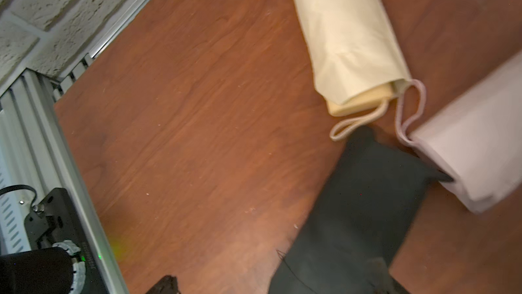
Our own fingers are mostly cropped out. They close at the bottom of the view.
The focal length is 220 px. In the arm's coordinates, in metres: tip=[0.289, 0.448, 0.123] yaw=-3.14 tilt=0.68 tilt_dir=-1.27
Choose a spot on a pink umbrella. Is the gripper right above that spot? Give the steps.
Pink umbrella: at (518, 112)
Where the gripper would land: (306, 253)
Gap right in the picture: about 0.142 m
Gap up in the picture: about 0.091 m
Picture right, in the arm's axes = (cos(yaw), sin(yaw)) = (cos(-3.14), sin(-3.14)) = (-1.000, -0.002)
Picture up, in the arm's axes = (-sin(yaw), cos(yaw)) = (0.002, -1.000)
Move = gap right * picture right + gap up * picture up = 0.142 * (-1.000, -0.002) + 0.091 * (0.002, -1.000) = (-0.142, -0.091) m
New position = tip + move = (0.289, 0.448) + (-0.142, -0.091) = (0.147, 0.357) m
Length of the move = sqrt((-0.142)^2 + (-0.091)^2) = 0.169 m
Lined up (within 0.02 m)? 0.169 >= 0.02, so no
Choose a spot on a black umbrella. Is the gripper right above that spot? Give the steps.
Black umbrella: at (358, 214)
Where the gripper would land: (306, 253)
Gap right in the picture: about 0.040 m
Gap up in the picture: about 0.028 m
Picture right, in the arm's axes = (cos(yaw), sin(yaw)) = (cos(-3.14), sin(-3.14)) = (-1.000, -0.002)
Picture up, in the arm's axes = (-sin(yaw), cos(yaw)) = (0.002, -1.000)
Move = gap right * picture right + gap up * picture up = 0.040 * (-1.000, -0.002) + 0.028 * (0.002, -1.000) = (-0.040, -0.028) m
New position = tip + move = (0.289, 0.448) + (-0.040, -0.028) = (0.249, 0.420) m
Length of the move = sqrt((-0.040)^2 + (-0.028)^2) = 0.049 m
Lined up (within 0.02 m)? 0.049 >= 0.02, so no
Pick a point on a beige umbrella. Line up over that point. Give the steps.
Beige umbrella: at (345, 37)
Where the gripper would land: (306, 253)
Gap right in the picture: about 0.035 m
Gap up in the picture: about 0.159 m
Picture right, in the arm's axes = (cos(yaw), sin(yaw)) = (cos(-3.14), sin(-3.14)) = (-1.000, -0.002)
Picture up, in the arm's axes = (-sin(yaw), cos(yaw)) = (0.002, -1.000)
Move = gap right * picture right + gap up * picture up = 0.035 * (-1.000, -0.002) + 0.159 * (0.002, -1.000) = (-0.035, -0.159) m
New position = tip + move = (0.289, 0.448) + (-0.035, -0.159) = (0.254, 0.289) m
Length of the move = sqrt((-0.035)^2 + (-0.159)^2) = 0.163 m
Lined up before moving (within 0.02 m)? 0.163 >= 0.02, so no
